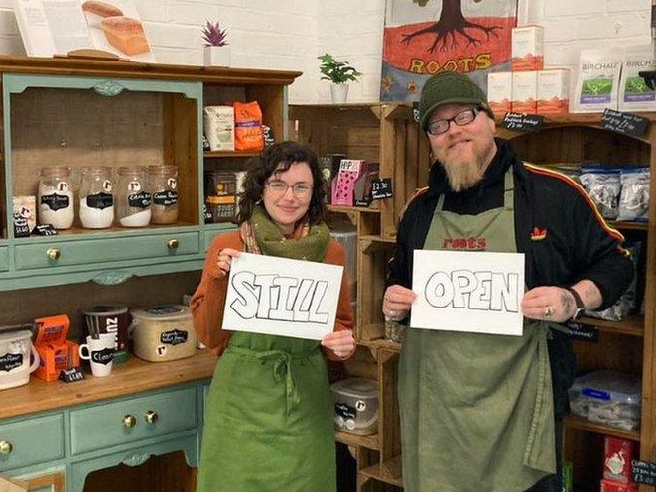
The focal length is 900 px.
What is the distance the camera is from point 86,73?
304 cm

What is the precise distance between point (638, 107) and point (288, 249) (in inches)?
46.9

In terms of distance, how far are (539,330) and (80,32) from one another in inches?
74.2

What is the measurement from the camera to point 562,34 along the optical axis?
3248mm

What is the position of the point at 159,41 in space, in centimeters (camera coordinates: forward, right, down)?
(358, -67, -81)

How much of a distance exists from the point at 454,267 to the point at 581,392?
795mm

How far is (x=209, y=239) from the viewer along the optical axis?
340 cm

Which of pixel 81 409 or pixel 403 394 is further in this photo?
pixel 81 409

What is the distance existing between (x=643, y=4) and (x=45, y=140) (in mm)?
2164

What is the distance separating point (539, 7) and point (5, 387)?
232cm

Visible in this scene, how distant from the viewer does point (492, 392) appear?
2346 mm

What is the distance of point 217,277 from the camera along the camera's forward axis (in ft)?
8.47

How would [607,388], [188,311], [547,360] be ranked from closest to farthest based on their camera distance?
[547,360]
[607,388]
[188,311]

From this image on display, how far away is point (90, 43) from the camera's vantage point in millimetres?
3152

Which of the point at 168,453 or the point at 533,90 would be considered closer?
the point at 533,90

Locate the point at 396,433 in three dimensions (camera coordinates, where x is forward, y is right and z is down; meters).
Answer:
(3.35, 0.26, 0.70)

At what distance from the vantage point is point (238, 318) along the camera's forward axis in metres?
2.56

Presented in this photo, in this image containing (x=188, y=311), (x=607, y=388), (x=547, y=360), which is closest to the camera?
(x=547, y=360)

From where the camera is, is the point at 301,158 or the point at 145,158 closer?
the point at 301,158

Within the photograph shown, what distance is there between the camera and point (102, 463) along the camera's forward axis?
308 cm

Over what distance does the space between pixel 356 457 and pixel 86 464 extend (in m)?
0.98

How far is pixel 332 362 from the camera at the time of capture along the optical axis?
3.74 meters

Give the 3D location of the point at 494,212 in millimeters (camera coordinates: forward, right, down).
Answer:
(2395, 447, -89)
